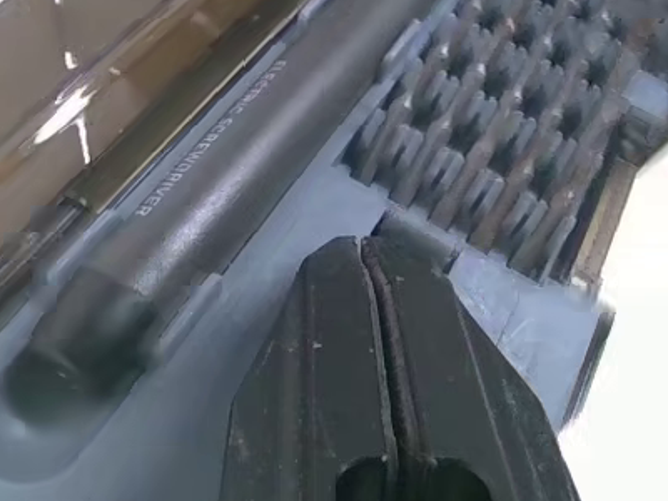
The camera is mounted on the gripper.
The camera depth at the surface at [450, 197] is 13.3 centimeters.
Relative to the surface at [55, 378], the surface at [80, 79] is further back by 3.5 centimeters.
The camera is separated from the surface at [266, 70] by 13.8 centimeters.
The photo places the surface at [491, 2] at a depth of 17.0 centimeters.
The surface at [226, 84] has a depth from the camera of 13.6 centimeters.
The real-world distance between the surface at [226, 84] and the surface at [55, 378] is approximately 7.1 centimeters.
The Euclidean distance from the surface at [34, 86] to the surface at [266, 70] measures 4.7 centimeters.
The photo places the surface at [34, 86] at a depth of 12.6 centimeters.
